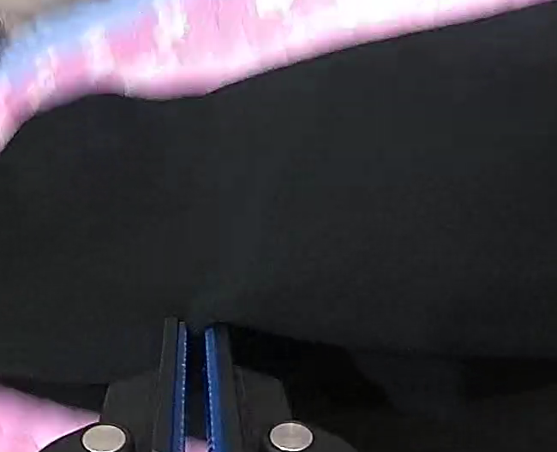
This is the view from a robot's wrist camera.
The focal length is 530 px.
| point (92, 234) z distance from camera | 9.8 inches |
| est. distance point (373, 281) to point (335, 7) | 7.1 inches |
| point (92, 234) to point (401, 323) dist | 6.4 inches |
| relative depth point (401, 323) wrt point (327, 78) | -3.0 inches |
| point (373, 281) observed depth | 6.1 inches |
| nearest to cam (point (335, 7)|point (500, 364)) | point (500, 364) |
